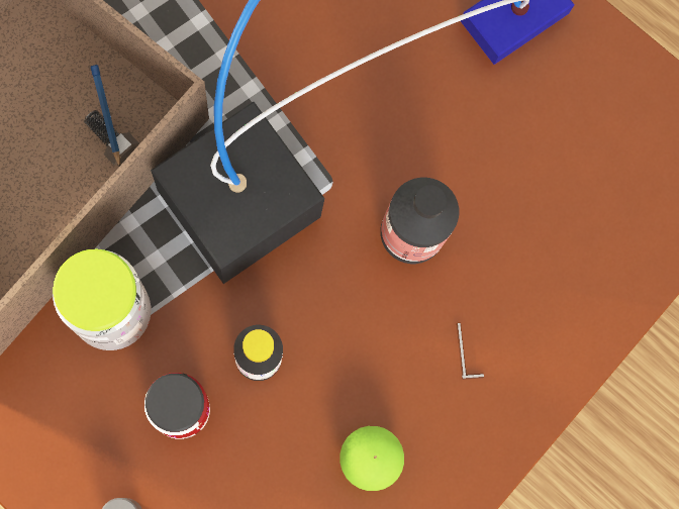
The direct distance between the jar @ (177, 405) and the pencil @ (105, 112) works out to 0.32 m.
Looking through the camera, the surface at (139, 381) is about 1.26 m away.
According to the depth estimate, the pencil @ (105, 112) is 1.26 m from the camera.
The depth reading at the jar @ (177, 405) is 1.16 m.
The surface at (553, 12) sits 1.34 m from the camera.
